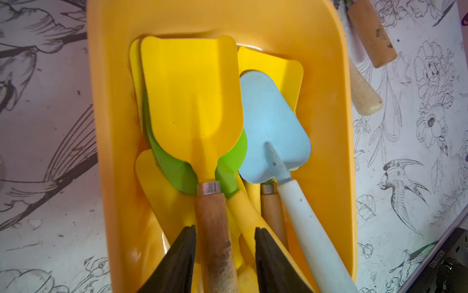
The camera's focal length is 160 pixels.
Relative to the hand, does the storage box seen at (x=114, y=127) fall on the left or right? left
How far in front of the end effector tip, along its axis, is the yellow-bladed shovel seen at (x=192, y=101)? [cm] 6.2
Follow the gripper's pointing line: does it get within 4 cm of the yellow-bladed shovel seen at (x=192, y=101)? No.
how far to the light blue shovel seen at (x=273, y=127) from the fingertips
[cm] 9.2
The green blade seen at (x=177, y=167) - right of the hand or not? No.
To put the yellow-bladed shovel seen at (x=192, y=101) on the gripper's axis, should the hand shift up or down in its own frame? up
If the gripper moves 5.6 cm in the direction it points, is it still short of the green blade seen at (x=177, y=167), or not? No.
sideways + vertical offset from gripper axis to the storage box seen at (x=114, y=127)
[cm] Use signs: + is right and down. [-5.5, -5.8]
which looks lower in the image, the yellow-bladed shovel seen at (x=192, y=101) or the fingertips The fingertips.
